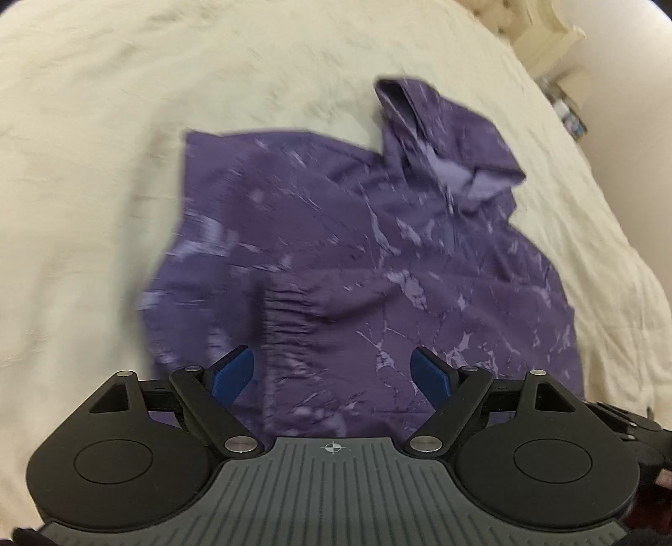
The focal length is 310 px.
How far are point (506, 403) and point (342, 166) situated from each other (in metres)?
0.224

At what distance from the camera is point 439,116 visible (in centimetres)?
38.2

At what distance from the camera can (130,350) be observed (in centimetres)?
14.0

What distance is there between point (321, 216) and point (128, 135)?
16.2cm

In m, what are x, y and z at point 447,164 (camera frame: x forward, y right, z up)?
(0.338, 0.131, 0.145)

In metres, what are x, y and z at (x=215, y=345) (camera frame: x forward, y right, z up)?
(0.152, -0.065, -0.032)

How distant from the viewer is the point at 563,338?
279 mm

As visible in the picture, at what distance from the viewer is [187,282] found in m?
0.145

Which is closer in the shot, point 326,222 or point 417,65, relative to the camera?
point 326,222

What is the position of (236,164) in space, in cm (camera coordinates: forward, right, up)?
(17.3, -6.2, 7.4)

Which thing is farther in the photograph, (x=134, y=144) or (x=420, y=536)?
(x=134, y=144)

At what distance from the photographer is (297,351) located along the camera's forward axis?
0.179 meters

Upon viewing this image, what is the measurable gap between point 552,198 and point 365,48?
42.0 centimetres

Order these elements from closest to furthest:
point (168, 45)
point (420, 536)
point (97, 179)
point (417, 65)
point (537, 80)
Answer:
1. point (420, 536)
2. point (97, 179)
3. point (168, 45)
4. point (417, 65)
5. point (537, 80)

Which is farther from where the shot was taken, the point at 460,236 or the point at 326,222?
the point at 460,236

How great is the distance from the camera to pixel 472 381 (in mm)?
86

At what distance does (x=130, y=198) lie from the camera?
162mm

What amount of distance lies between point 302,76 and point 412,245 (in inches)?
9.19

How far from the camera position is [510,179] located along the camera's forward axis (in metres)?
0.342

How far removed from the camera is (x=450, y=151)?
1.154 feet

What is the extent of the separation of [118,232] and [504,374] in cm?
31.0

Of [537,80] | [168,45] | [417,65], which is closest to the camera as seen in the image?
[168,45]

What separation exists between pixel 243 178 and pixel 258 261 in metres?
0.051
